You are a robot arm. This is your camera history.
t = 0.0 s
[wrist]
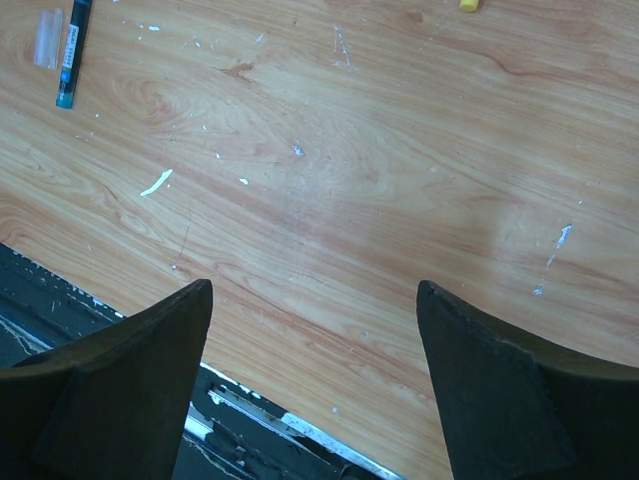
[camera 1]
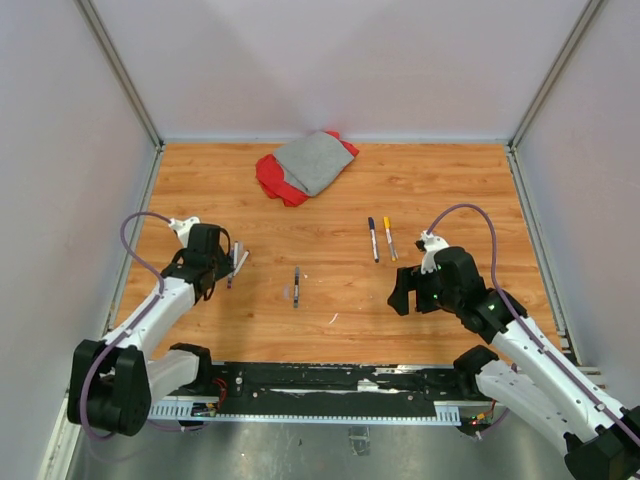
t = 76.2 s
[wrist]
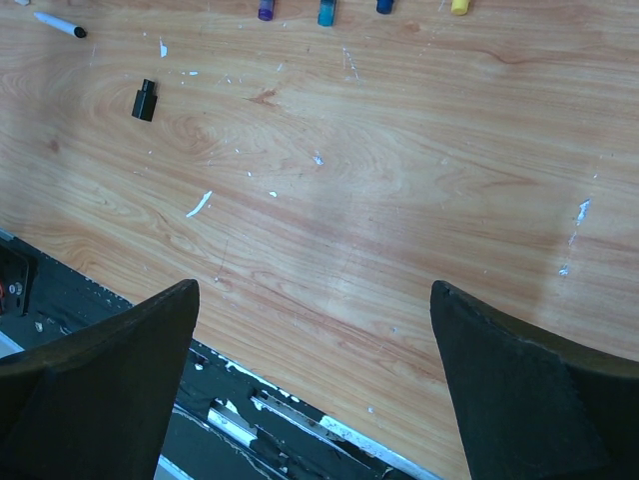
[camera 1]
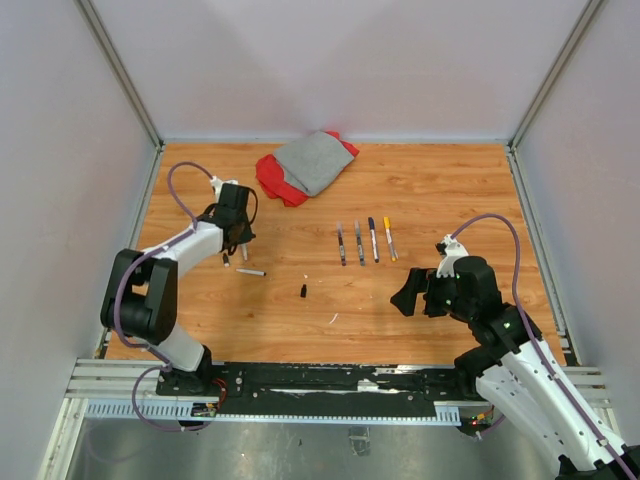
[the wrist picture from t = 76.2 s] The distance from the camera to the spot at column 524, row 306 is 215 millimeters.
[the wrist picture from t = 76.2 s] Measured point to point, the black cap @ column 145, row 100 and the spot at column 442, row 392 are 319 millimeters apart.
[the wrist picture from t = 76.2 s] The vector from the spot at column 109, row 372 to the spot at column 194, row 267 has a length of 243 millimeters.
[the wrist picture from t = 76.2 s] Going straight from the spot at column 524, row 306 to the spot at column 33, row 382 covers 223 millimeters.
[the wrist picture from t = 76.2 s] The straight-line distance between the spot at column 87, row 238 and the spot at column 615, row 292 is 426 millimeters.
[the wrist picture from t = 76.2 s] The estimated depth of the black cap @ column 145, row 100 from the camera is 326 millimeters.
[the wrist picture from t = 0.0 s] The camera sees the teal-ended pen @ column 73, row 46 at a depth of 282 millimeters.
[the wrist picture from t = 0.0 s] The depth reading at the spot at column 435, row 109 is 216 millimeters.
